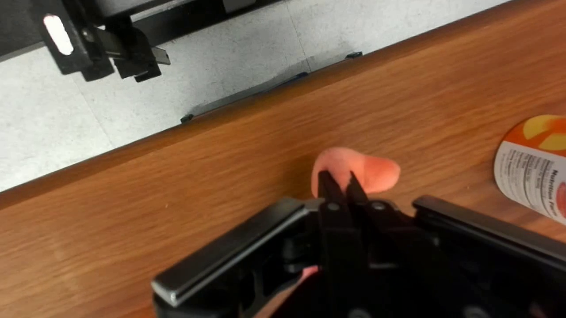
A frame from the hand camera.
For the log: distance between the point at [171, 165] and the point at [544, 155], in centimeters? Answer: ~22.2 cm
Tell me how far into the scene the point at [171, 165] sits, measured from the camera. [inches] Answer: ~7.8 in
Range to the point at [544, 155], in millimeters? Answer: ~191 mm
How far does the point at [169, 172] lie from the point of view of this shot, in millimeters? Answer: ~199 mm
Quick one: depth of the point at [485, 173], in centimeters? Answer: ~22.7 cm
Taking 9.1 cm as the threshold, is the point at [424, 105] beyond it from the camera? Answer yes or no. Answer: Yes
